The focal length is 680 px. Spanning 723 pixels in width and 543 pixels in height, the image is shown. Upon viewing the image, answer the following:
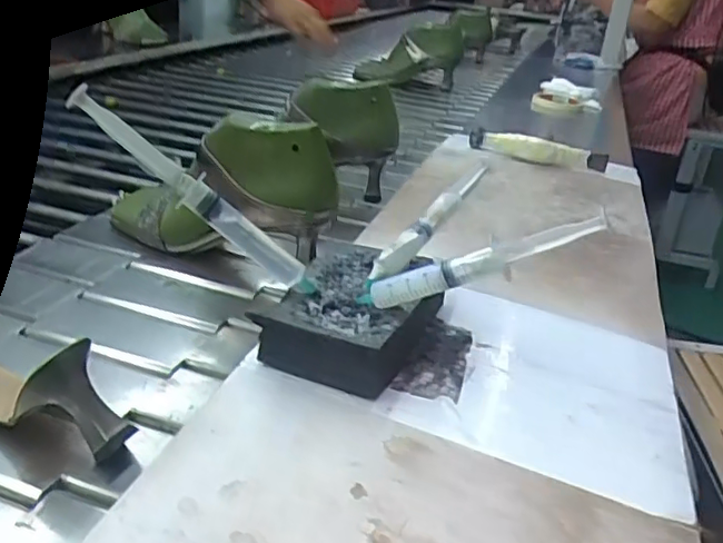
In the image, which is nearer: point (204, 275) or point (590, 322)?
point (590, 322)

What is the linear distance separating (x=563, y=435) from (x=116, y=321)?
0.345 m

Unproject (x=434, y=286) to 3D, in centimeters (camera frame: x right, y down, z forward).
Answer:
(4.1, 0.9, 38.5)

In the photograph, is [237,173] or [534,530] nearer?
[534,530]

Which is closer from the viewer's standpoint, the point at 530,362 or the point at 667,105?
the point at 530,362

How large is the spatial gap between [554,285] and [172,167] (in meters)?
0.307

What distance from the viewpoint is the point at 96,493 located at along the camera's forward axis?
37.0 cm

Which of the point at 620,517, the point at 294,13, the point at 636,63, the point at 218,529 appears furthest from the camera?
the point at 636,63

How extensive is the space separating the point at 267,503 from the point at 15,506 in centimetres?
15.2

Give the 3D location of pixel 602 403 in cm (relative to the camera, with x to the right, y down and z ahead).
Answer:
(14.1, 7.7, 39.7)

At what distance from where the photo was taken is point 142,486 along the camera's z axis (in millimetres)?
304

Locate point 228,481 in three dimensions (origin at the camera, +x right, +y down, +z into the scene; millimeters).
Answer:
(-61, 97, 311)

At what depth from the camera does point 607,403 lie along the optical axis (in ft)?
1.306

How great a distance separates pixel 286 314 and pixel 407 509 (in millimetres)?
131

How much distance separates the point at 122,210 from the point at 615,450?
508 millimetres

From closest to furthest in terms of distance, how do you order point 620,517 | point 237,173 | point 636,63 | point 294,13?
1. point 620,517
2. point 237,173
3. point 294,13
4. point 636,63

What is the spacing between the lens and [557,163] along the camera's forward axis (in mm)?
839

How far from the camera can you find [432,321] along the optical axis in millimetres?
456

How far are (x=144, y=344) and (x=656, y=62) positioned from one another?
2.216 metres

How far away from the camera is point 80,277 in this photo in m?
0.582

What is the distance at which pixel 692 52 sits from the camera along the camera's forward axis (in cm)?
219.5

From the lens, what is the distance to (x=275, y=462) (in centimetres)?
32.5

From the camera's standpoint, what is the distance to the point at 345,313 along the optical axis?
40.1 centimetres
